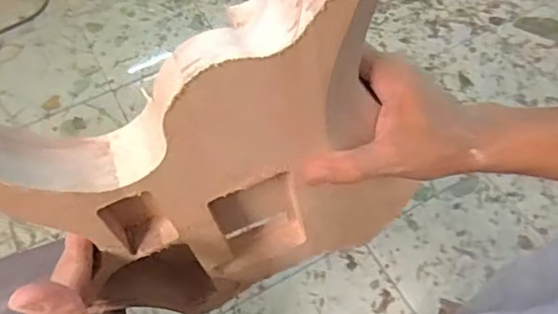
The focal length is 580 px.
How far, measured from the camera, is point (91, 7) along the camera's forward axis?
1970 millimetres

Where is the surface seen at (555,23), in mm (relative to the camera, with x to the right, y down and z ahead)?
(891, -441, 1889)

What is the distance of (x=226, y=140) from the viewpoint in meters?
0.33

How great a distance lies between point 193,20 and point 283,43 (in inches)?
67.44

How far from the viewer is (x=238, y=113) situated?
0.32 meters

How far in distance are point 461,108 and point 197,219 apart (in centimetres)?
19.7

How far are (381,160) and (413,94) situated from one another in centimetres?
4.8

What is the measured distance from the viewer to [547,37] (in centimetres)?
185.4

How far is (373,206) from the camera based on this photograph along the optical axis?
488mm

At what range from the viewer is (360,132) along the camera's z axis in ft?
1.31

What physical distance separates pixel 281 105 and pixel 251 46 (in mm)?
51

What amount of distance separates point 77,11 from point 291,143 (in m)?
1.84

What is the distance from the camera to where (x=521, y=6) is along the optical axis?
1.94 metres

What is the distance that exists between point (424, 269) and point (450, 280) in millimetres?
66

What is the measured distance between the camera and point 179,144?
31.6 cm

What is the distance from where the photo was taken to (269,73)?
298 millimetres

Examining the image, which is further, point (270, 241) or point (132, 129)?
point (270, 241)

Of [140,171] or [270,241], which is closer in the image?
[140,171]

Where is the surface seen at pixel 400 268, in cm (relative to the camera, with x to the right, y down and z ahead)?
(29.4, 26.7, 147.5)

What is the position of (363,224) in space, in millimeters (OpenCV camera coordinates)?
(71, 55, 502)
